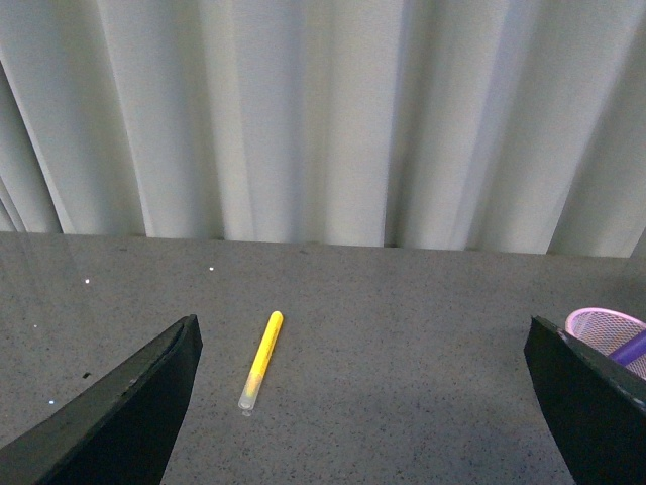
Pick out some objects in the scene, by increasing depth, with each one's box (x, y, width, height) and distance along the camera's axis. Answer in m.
1. yellow marker: [238, 311, 46, 101], 0.395 m
2. pink mesh basket: [566, 308, 80, 71], 0.397 m

